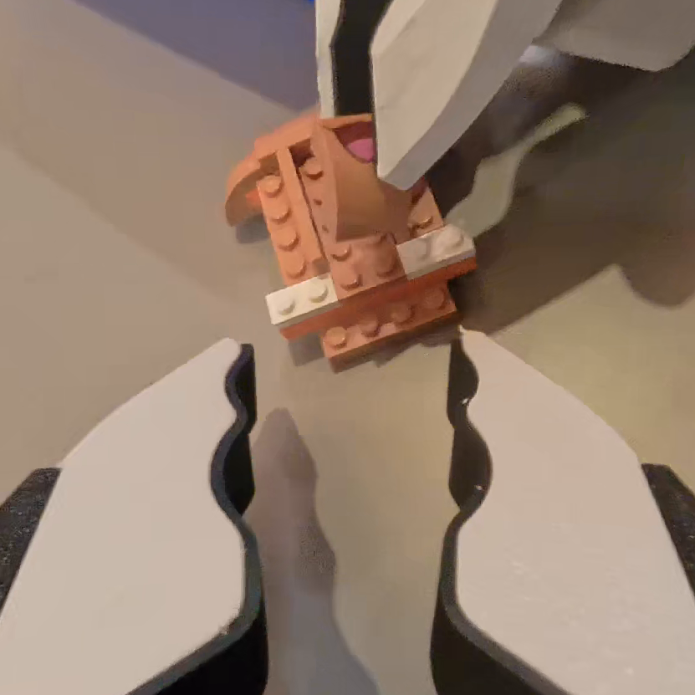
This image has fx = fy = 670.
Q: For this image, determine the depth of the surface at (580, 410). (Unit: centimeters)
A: 10.3 cm
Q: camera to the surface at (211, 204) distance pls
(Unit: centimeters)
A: 19.6 cm
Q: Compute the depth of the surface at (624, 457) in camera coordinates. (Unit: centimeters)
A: 9.3 cm
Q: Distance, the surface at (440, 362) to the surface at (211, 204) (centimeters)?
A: 8.4 cm
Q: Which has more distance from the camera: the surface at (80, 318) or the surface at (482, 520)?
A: The surface at (80, 318)
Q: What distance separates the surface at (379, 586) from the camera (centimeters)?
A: 14.2 cm
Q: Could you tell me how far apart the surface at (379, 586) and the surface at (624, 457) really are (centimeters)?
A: 6.9 cm
